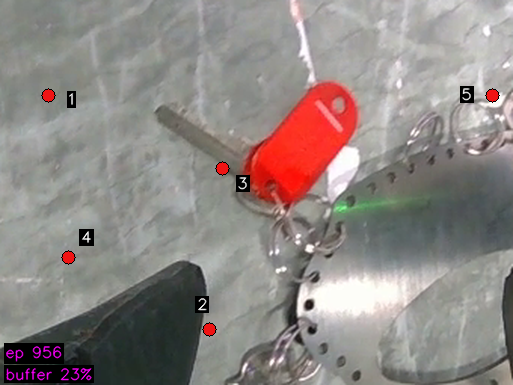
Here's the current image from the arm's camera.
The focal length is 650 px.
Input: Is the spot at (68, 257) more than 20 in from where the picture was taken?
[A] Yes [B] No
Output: [B]
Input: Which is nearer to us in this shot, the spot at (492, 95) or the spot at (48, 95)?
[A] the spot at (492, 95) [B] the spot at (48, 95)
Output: [B]
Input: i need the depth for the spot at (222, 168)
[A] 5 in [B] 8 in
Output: [B]
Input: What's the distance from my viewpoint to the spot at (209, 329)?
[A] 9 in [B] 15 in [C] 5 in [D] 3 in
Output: [A]
